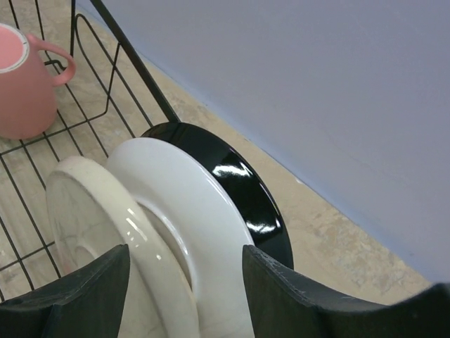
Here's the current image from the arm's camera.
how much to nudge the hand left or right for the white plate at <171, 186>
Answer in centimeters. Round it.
1 cm to the left
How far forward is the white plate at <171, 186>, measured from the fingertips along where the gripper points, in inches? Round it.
3 in
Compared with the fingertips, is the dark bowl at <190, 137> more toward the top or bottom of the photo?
top
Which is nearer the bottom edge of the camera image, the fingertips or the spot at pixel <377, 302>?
the spot at pixel <377, 302>
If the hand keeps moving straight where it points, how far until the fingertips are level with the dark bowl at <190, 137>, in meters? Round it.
0.11 m
